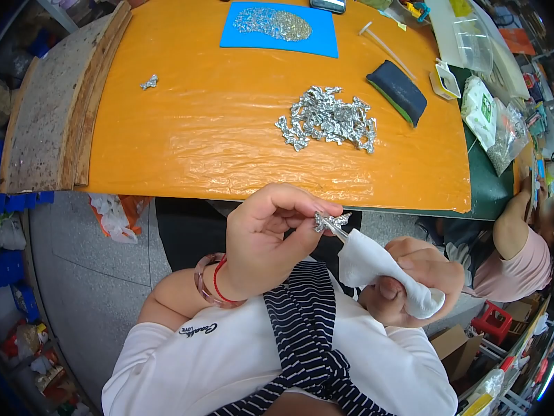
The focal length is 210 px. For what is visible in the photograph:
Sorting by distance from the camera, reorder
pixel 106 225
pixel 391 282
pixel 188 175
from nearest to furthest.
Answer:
pixel 391 282 → pixel 188 175 → pixel 106 225

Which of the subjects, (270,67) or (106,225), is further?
(106,225)

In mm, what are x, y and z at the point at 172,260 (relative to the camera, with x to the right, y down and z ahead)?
(-252, 127, 459)

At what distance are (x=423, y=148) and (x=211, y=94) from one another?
0.36 meters

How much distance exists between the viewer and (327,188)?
29.1cm

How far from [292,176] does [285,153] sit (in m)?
0.03

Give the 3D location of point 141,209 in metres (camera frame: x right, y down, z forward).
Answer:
(-0.551, 0.007, 0.740)

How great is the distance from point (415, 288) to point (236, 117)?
0.932 ft

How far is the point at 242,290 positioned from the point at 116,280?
1304mm

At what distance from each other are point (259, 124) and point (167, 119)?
0.14 metres

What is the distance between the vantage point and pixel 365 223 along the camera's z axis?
3.575ft

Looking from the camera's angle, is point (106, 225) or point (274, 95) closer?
point (274, 95)

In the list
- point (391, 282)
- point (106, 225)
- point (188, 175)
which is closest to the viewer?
point (391, 282)

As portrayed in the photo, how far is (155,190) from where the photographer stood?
0.27 meters

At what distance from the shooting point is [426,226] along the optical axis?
1047 mm

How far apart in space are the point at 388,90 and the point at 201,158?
1.029 ft

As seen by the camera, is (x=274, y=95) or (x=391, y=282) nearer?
(x=391, y=282)

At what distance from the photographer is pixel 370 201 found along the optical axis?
0.30 metres

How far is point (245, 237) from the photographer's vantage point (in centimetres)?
14.9

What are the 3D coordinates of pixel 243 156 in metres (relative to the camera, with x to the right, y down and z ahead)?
(-0.045, -0.069, 0.279)

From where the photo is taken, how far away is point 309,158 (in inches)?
11.33

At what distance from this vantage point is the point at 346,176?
0.964 feet

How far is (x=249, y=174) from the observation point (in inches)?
11.03
